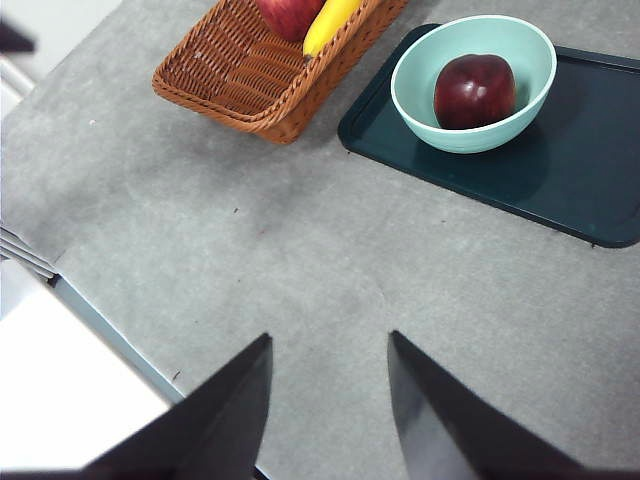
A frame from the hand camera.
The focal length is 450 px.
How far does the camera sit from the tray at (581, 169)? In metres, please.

0.335 m.

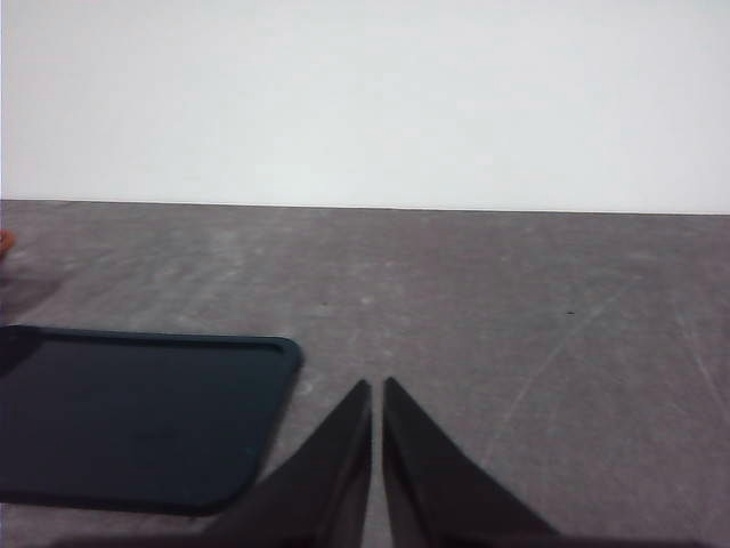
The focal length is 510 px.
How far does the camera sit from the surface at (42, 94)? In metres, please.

0.701 m.

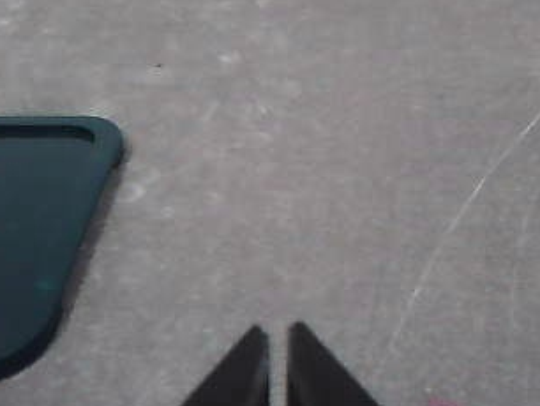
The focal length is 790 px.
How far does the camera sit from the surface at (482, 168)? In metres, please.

0.364 m.

